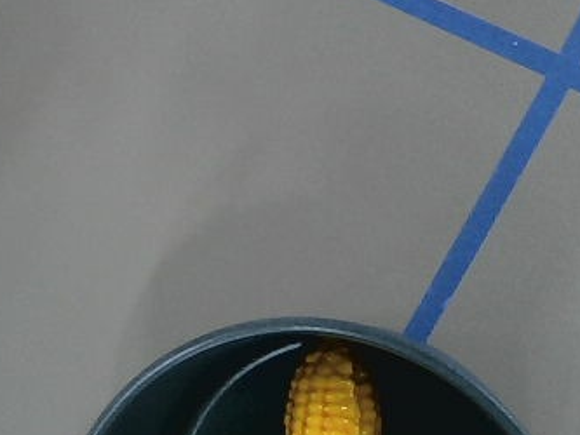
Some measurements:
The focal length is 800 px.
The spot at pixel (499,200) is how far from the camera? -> Roughly 12.8 inches from the viewpoint.
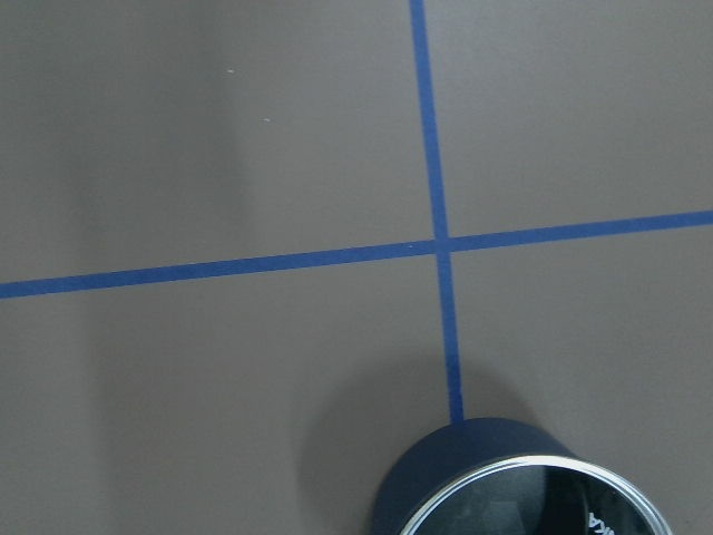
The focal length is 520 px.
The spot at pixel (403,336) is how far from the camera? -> Roughly 14.3 inches from the viewpoint.
